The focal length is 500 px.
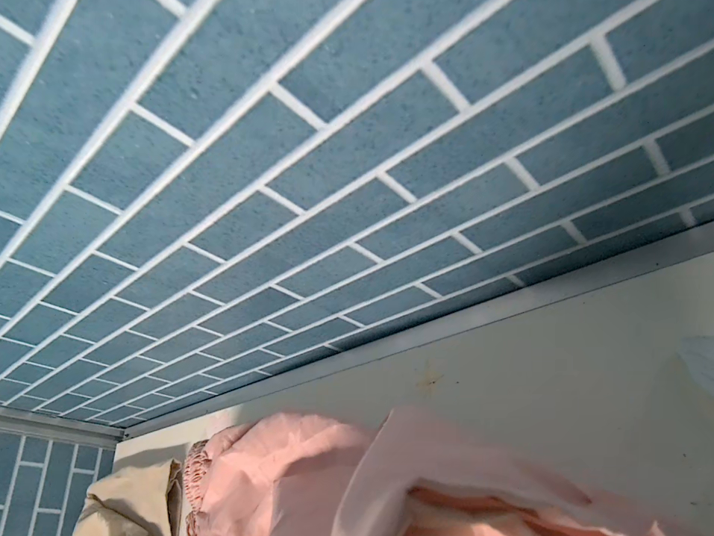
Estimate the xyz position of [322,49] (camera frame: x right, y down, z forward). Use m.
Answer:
(-0.015, -0.090, 0.241)

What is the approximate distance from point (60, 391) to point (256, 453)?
15.58 inches

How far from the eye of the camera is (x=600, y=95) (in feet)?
0.842

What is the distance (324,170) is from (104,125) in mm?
121

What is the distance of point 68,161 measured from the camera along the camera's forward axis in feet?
0.996

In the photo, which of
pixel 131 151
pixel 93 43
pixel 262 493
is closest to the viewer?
pixel 93 43

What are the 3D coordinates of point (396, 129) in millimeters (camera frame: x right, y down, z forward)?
(21, -67, 280)

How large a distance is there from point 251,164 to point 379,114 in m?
0.083

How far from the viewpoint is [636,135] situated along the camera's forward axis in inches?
10.92

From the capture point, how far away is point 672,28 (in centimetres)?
22.6

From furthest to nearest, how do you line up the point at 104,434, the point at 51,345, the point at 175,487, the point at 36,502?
1. the point at 104,434
2. the point at 36,502
3. the point at 175,487
4. the point at 51,345

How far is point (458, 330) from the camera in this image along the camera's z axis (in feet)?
1.432

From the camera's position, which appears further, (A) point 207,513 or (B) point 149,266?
(A) point 207,513

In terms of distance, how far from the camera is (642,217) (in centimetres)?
34.0

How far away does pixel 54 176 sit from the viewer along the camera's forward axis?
31.6 cm

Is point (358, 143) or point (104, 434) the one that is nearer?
point (358, 143)

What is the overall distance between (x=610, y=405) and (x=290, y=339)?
12.14 inches

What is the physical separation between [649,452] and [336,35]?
11.25 inches

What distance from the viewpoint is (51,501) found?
2.531 feet

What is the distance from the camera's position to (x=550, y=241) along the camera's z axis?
366mm

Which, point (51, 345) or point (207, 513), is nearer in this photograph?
point (207, 513)

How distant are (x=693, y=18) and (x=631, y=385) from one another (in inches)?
7.94

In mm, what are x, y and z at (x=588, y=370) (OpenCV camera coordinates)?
(162, 69, 349)
